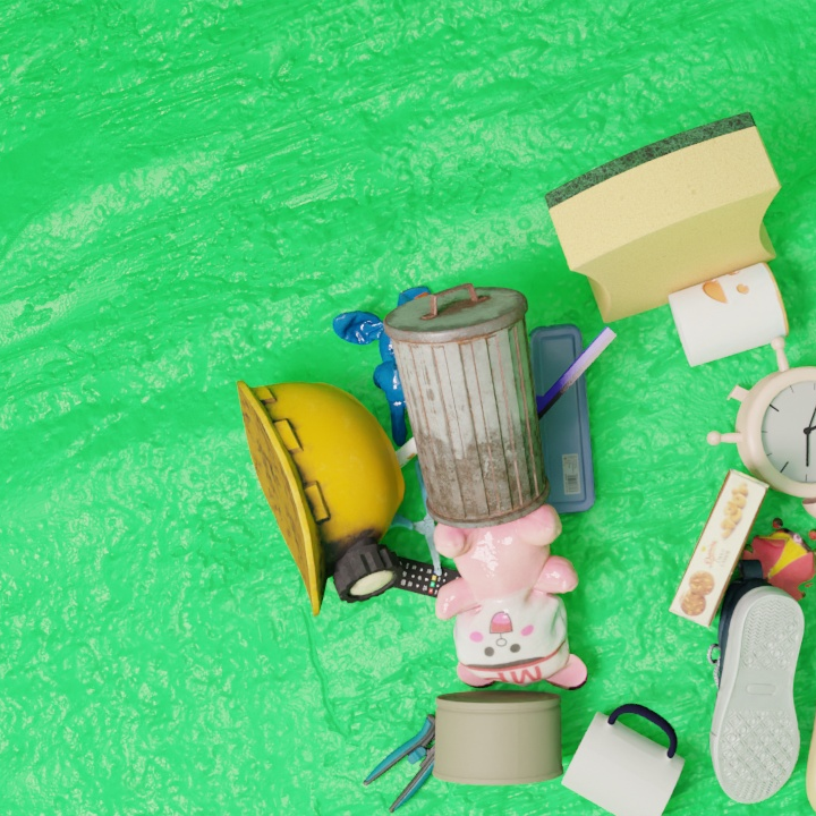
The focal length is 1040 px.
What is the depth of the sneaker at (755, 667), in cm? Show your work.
Edges: (758, 561), (747, 803)
Physical size parallel to the image plane ≈ 23.8 cm
Size in pixels = √((758 - 747)² + (803 - 561)²) = 242 px
Distance from the camera = focal length · physical size / size in pixels = 1040 · 23.8 / 242 = 102.3 cm
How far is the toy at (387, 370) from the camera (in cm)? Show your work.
Edges: (419, 286), (396, 446)
Physical size parallel to the image plane ≈ 17.5 cm
Size in pixels = √((419 - 396)² + (446 - 286)²) = 162 px
Distance from the camera = focal length · physical size / size in pixels = 1040 · 17.5 / 162 = 112.3 cm
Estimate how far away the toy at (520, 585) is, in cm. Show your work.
Edges: (550, 505), (550, 684)
Physical size parallel to the image plane ≈ 17.8 cm
Size in pixels = 684 - 505 = 179 px
Distance from the camera = focal length · physical size / size in pixels = 1040 · 17.8 / 179 = 103.4 cm
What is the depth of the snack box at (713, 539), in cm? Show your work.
Edges: (750, 475), (688, 620)
Physical size parallel to the image plane ≈ 15.3 cm
Size in pixels = √((750 - 688)² + (620 - 475)²) = 158 px
Distance from the camera = focal length · physical size / size in pixels = 1040 · 15.3 / 158 = 100.7 cm
